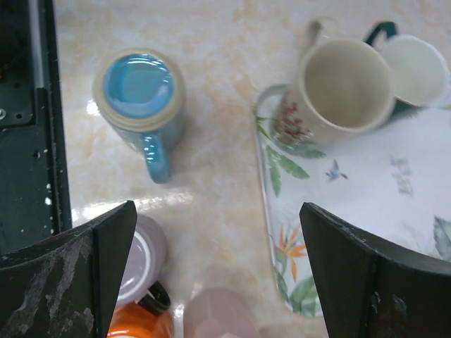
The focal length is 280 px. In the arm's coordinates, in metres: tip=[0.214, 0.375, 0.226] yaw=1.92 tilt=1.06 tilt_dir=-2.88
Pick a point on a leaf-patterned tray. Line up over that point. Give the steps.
Leaf-patterned tray: at (382, 179)
Spot straight below the gripper: (194, 215)
Gap right in the image ≈ 0.265 m
Gap up in the image ≈ 0.053 m
Image right, in the arm's axes = (cos(yaw), sin(yaw)) = (cos(1.92), sin(1.92)) = (-0.342, 0.940)
Image up, in the arm's axes = (-sin(yaw), cos(yaw)) = (-0.940, -0.342)
Move = gap right * image right + gap up * image up = 0.265 * (-0.342, 0.940) + 0.053 * (-0.940, -0.342) = (-0.140, 0.231) m
New position = tip + move = (0.214, 0.375) + (-0.140, 0.231) = (0.074, 0.606) m
Length of the move = sqrt((-0.140)^2 + 0.231^2) = 0.270 m
Lined up already (within 0.02 m)? 0.270 >= 0.02, so no
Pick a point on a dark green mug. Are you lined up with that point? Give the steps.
Dark green mug: at (418, 67)
Spot straight below the gripper: (194, 215)
Gap right in the image ≈ 0.234 m
Gap up in the image ≈ 0.162 m
Image right, in the arm's axes = (cos(yaw), sin(yaw)) = (cos(1.92), sin(1.92)) = (-0.342, 0.940)
Image up, in the arm's axes = (-sin(yaw), cos(yaw)) = (-0.940, -0.342)
Move = gap right * image right + gap up * image up = 0.234 * (-0.342, 0.940) + 0.162 * (-0.940, -0.342) = (-0.232, 0.165) m
New position = tip + move = (0.214, 0.375) + (-0.232, 0.165) = (-0.018, 0.540) m
Length of the move = sqrt((-0.232)^2 + 0.165^2) = 0.285 m
Lined up (within 0.02 m)? 0.285 >= 0.02, so no
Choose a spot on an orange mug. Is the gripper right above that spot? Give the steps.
Orange mug: at (132, 322)
Spot straight below the gripper: (194, 215)
Gap right in the image ≈ -0.061 m
Gap up in the image ≈ -0.103 m
Image right, in the arm's axes = (cos(yaw), sin(yaw)) = (cos(1.92), sin(1.92)) = (-0.342, 0.940)
Image up, in the arm's axes = (-sin(yaw), cos(yaw)) = (-0.940, -0.342)
Move = gap right * image right + gap up * image up = -0.061 * (-0.342, 0.940) + (-0.103) * (-0.940, -0.342) = (0.118, -0.022) m
New position = tip + move = (0.214, 0.375) + (0.118, -0.022) = (0.332, 0.353) m
Length of the move = sqrt(0.118^2 + (-0.022)^2) = 0.120 m
Lined up (within 0.02 m)? 0.120 >= 0.02, so no
